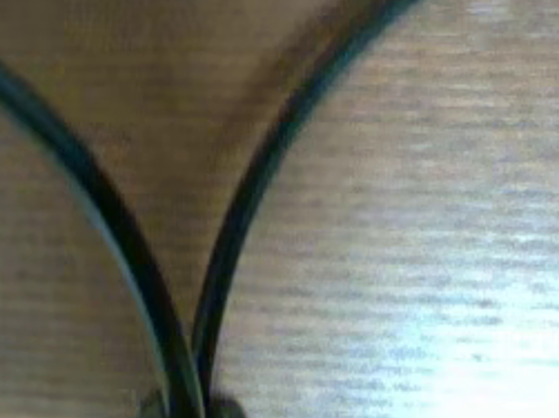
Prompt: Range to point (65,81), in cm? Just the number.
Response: 8.9

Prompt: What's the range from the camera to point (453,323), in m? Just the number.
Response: 0.102

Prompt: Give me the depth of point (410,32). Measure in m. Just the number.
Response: 0.091

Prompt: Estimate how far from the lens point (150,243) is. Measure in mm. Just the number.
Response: 96

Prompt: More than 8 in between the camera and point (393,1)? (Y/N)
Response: N

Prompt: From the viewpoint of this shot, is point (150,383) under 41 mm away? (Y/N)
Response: N

